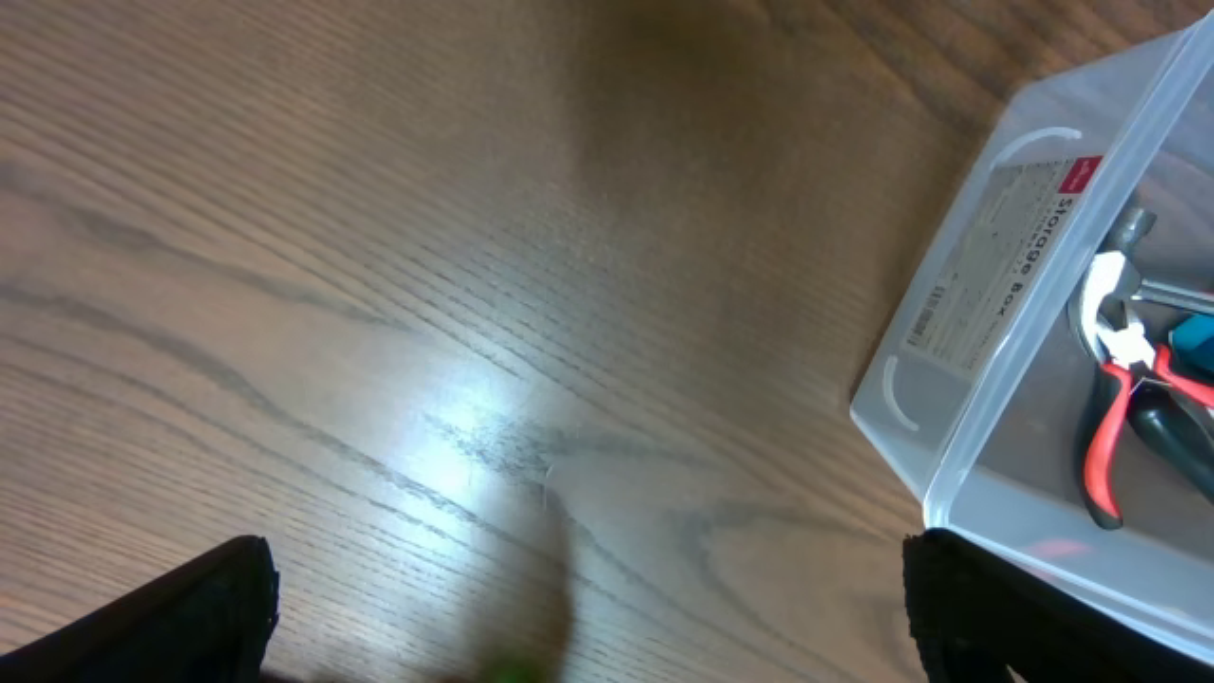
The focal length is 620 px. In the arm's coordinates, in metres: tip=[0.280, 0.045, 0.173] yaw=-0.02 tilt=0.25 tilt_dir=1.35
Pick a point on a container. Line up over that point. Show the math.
Container: at (975, 387)
Where the gripper would land: (589, 329)
Offset right in the image ~ 0.119 m
Offset up in the image ~ 0.000 m
Image right, in the arm's axes = (cos(yaw), sin(yaw)) = (cos(-0.02), sin(-0.02)) = (1.000, -0.020)
Image up, in the arm's axes = (-sin(yaw), cos(yaw)) = (0.020, 1.000)
Move = offset right * image right + offset up * image up = 0.119 * (1.000, -0.020) + 0.000 * (0.020, 1.000) = (0.119, -0.002) m
Target = tip + move = (0.280, 0.045) + (0.119, -0.002) = (0.399, 0.043) m
Distance to move = sqrt(0.119**2 + (-0.002)**2) = 0.119 m
Lined up before moving (within 0.02 m)? 0.119 >= 0.02, so no
